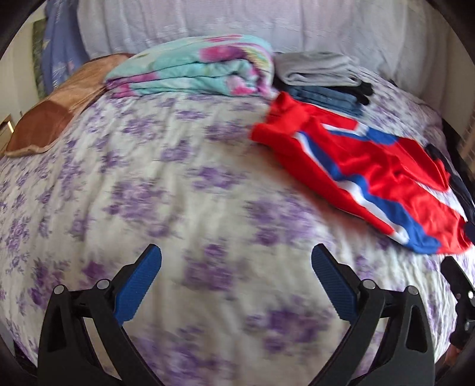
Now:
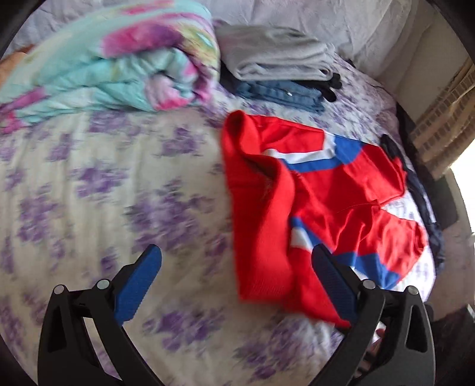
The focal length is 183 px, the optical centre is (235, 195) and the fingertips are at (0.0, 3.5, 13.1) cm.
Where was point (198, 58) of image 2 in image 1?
[256, 64]
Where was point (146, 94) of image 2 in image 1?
[226, 85]
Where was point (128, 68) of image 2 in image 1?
[215, 69]
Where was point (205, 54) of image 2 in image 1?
[261, 63]
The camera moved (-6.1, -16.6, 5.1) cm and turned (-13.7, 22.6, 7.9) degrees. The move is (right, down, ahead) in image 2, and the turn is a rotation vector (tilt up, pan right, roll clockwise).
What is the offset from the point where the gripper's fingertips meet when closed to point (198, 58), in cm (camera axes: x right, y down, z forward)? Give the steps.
Same point in image 1: (256, 64)
Lens distortion: too large to triangulate
Depth ≈ 17.2 cm
Right of the camera ≈ -4.6 cm
Down from the camera ≈ -16.6 cm
From the fingertips = (right, down, depth) - fingertips = (-4.6, -16.6, 17.2) - (0.0, 3.5, 13.1) = (-4.6, -20.1, 4.1) cm
Would closing now pinch that exact spot? no
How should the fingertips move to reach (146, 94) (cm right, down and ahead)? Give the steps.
Same point in image 1: (226, 85)
Lens distortion: too large to triangulate
Depth ≈ 18.6 cm
Right of the camera ≈ -11.3 cm
Down from the camera ≈ -12.7 cm
From the fingertips = (right, down, depth) - fingertips = (-11.3, -12.7, 18.6) - (0.0, 3.5, 13.1) = (-11.3, -16.2, 5.5) cm
Would closing now pinch that exact spot? no
